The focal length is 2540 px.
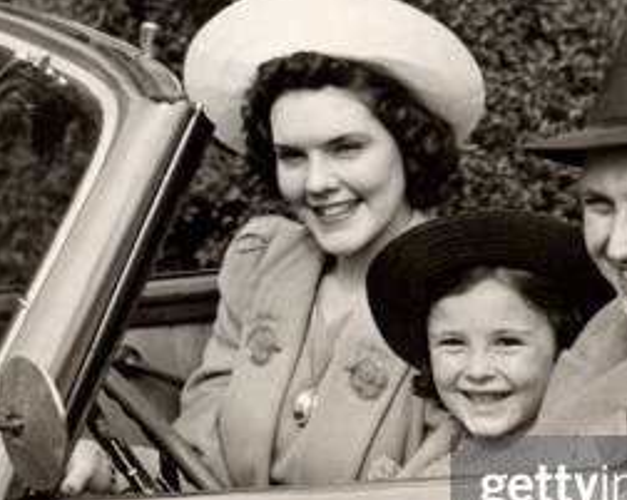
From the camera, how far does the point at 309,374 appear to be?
11.7 ft

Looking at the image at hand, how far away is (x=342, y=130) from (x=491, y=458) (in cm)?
78

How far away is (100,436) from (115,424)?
428 mm

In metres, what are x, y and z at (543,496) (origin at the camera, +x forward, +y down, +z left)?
(2.73, 0.27, -0.25)

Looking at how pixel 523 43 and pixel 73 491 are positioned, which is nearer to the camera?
pixel 73 491

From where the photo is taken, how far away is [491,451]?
3192 mm

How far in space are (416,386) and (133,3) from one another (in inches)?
123

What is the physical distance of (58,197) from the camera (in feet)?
10.4

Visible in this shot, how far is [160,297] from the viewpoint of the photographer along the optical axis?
13.5 feet

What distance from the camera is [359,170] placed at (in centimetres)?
356

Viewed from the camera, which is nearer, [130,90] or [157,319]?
[130,90]

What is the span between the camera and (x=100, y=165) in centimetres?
289

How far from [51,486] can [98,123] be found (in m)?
0.48

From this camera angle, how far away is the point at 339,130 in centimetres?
357

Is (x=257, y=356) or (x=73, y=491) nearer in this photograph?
(x=73, y=491)

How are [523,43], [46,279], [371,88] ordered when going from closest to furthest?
[46,279]
[371,88]
[523,43]

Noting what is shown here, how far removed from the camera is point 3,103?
128 inches

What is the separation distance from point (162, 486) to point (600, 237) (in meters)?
0.70

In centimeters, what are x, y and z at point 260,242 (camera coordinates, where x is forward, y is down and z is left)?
(390, -1, 8)

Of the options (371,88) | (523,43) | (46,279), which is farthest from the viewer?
(523,43)

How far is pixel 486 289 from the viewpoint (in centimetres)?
323

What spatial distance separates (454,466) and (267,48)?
31.6 inches

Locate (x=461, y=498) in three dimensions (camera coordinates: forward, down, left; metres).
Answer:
(2.73, 0.27, -0.16)
